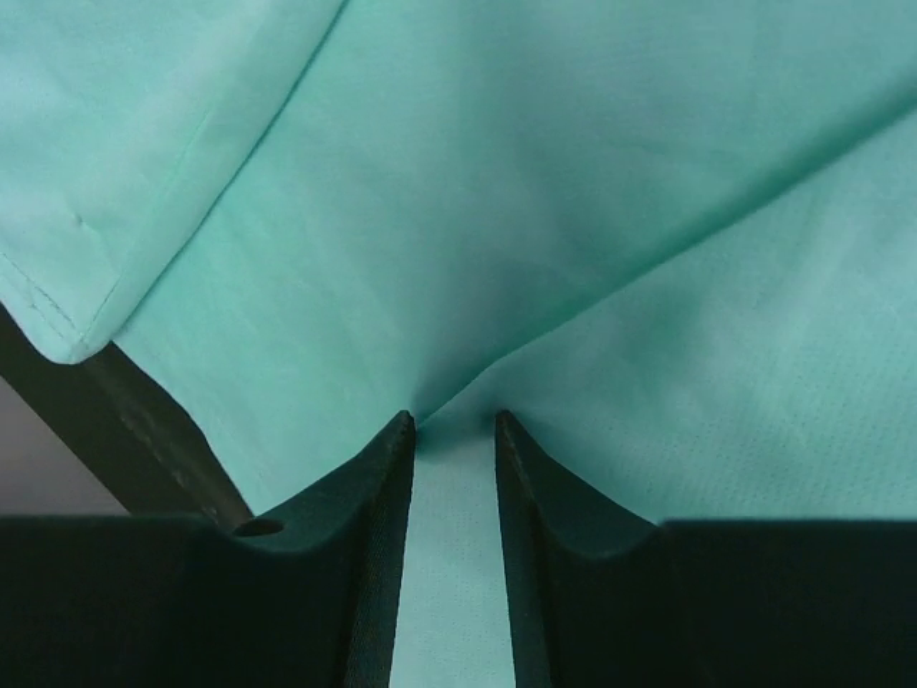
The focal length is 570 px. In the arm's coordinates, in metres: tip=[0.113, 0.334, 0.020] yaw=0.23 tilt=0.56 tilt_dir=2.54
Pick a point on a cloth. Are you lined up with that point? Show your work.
Cloth: at (619, 222)
Going straight down, the gripper lands at: (457, 418)
Gap right in the image ~ 0.036 m
Gap up in the image ~ 0.055 m
Image right, in the arm's axes = (cos(yaw), sin(yaw)) = (cos(0.23), sin(0.23)) = (0.974, 0.228)
Image up, in the arm's axes = (-sin(yaw), cos(yaw)) = (-0.228, 0.974)
Move = gap right * image right + gap up * image up = 0.036 * (0.974, 0.228) + 0.055 * (-0.228, 0.974) = (0.023, 0.062) m
New position = tip + move = (0.113, 0.334) + (0.023, 0.062) = (0.136, 0.396) m
Length of the move = sqrt(0.023**2 + 0.062**2) = 0.066 m
Lined up (within 0.02 m)? 0.066 >= 0.02, so no
